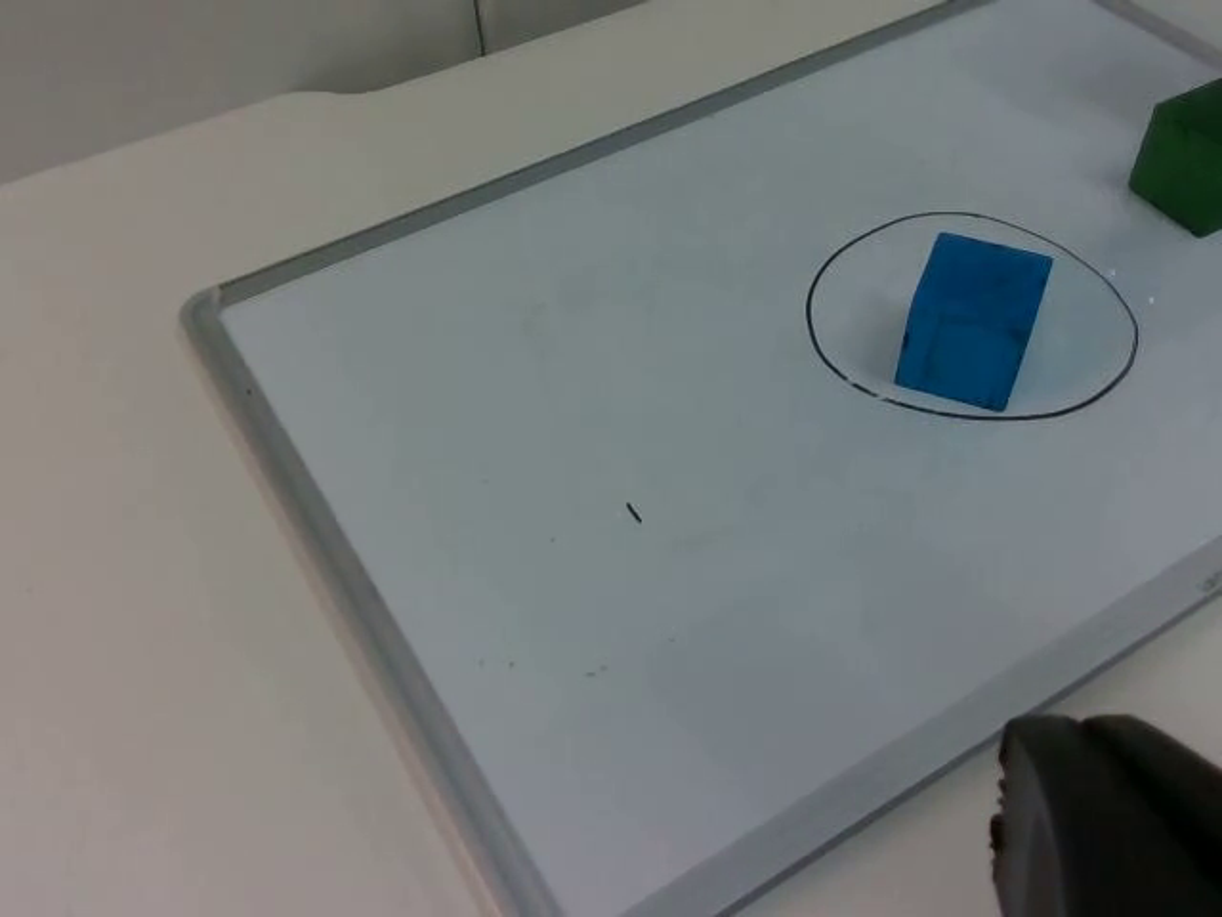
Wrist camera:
Operator: If you slide a sheet of paper down over the printed photo from its top edge, which of the circle or the green cube seen at (x=1177, y=172) gets hidden first?
Robot: the green cube
Operator: If the green cube seen at (x=1177, y=172) drifted to the right in the image and the blue cube seen at (x=978, y=297) didn't move, would the two get closer horizontally?
Robot: no
Operator: After exchanging the two side halves of this picture, would the right half contain the green cube seen at (x=1177, y=172)?
Robot: no
Operator: Scanning the photo from top to bottom, which of the circle or the green cube seen at (x=1177, y=172) would you reach last?
Robot: the circle
